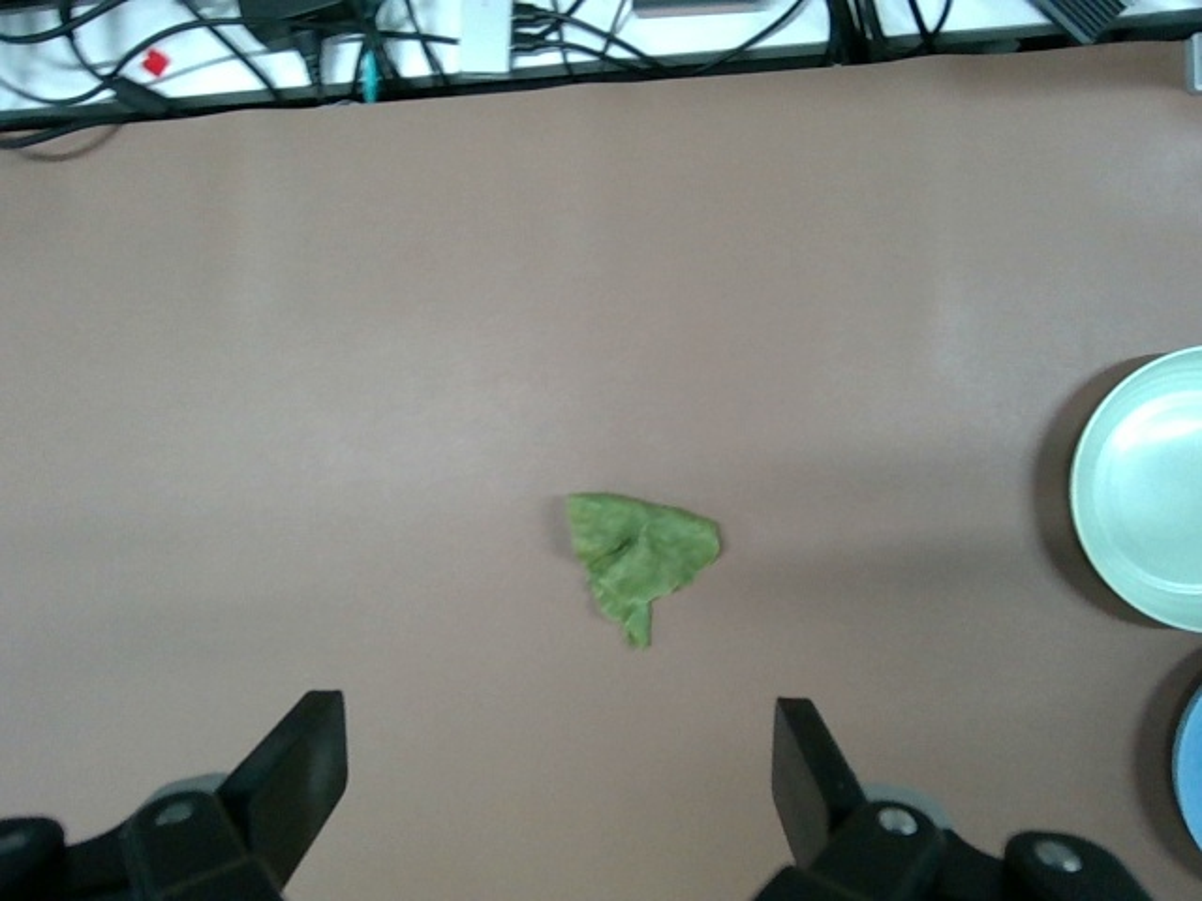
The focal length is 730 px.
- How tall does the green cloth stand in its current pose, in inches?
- I'd say 0.7 inches.
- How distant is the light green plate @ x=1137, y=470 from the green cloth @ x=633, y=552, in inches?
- Around 14.1 inches, point to point.
